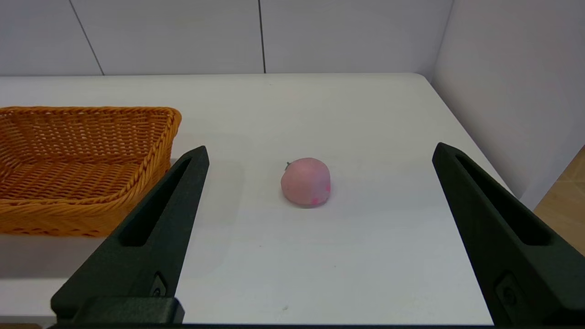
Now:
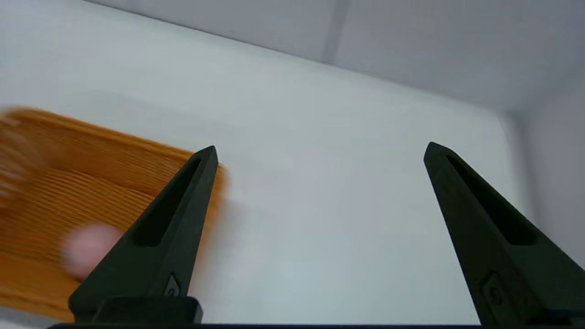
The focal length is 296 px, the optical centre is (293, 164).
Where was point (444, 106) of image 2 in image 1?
[376, 74]
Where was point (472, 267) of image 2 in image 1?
on the gripper
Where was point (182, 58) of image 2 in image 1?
[143, 88]
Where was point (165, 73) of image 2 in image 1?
[129, 98]
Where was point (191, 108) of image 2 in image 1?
hidden
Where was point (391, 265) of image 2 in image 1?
[359, 171]
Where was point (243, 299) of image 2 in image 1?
[218, 222]
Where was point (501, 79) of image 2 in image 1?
[408, 37]
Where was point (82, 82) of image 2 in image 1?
hidden
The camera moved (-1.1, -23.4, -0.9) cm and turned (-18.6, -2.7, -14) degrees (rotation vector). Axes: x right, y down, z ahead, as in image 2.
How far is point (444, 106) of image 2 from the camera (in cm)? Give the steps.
In image 1: (376, 74)
Lens distortion: small
With the camera's turn undone = (376, 74) rotated by (18.6, 2.7, 14) degrees = (442, -18)
Parallax in y = -18 - 106 = -124 px
Pixels from centre = -18 - 164 = -182 px
Depth = (focal length * move down - pixels from centre * move ahead) / parallax = (296 * (-23.4) - (-182) * (-0.9)) / (-124) = (-6926.4 - 163.8) / (-124) = -7090.2 / (-124) = 57.2 cm
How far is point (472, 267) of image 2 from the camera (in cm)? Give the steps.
In image 1: it moves with the camera, so can't triangulate
Depth by eye ≈ 9.1 cm
